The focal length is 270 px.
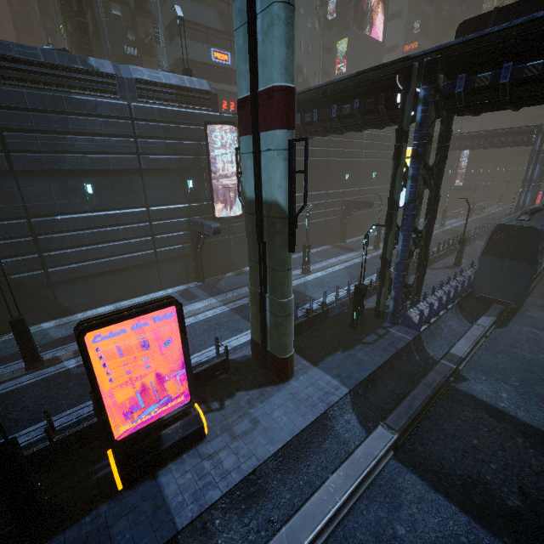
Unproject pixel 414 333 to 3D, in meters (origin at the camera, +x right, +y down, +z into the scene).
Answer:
(7.34, 3.18, 14.03)

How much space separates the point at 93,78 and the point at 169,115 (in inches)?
160

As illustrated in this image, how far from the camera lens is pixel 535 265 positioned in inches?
608

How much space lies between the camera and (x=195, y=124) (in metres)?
18.4

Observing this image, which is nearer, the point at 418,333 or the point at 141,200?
the point at 418,333

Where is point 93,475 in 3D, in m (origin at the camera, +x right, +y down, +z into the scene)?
(-5.07, 5.79, 7.74)

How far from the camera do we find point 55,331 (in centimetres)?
1494

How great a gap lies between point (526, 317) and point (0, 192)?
30.7 meters

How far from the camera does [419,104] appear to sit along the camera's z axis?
1131 cm

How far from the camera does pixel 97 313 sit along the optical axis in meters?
16.9

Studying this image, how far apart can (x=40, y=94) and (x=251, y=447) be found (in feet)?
60.4

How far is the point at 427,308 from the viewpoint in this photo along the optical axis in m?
15.5

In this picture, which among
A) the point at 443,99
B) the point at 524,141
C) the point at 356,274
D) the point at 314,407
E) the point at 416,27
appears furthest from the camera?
the point at 416,27

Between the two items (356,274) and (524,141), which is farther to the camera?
(524,141)

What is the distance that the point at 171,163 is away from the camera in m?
18.0

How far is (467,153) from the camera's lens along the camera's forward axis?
5059 centimetres

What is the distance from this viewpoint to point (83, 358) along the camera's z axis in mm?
6078

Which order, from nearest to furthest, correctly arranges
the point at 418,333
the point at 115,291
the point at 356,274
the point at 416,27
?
the point at 418,333, the point at 115,291, the point at 356,274, the point at 416,27

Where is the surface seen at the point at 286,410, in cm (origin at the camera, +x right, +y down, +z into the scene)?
(50, 493, 971)

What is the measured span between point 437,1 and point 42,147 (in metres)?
98.5

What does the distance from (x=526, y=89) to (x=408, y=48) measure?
71416 millimetres

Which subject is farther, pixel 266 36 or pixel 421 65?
pixel 421 65

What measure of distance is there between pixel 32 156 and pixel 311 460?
18.6m
